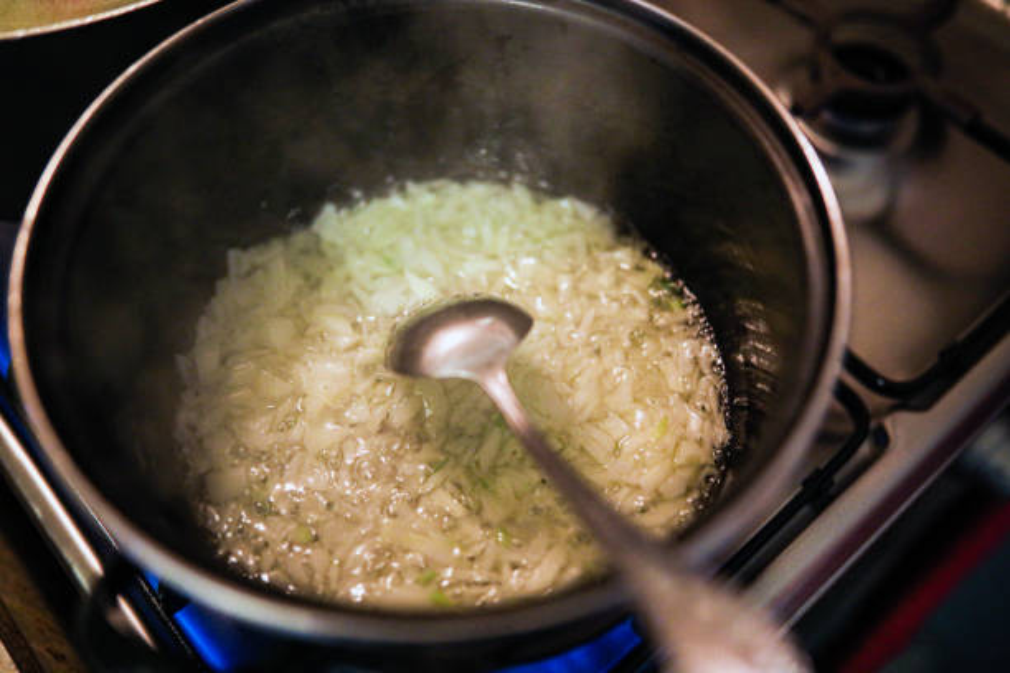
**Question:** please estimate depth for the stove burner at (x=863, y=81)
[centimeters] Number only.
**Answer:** 37.7

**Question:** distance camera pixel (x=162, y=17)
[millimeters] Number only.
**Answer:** 329

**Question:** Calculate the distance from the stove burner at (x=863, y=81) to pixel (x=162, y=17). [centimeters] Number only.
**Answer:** 25.6

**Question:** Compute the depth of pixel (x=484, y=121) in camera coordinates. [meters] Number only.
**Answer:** 0.384

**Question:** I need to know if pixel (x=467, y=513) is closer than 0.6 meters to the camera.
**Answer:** yes

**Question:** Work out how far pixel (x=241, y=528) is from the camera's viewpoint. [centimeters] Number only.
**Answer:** 32.0

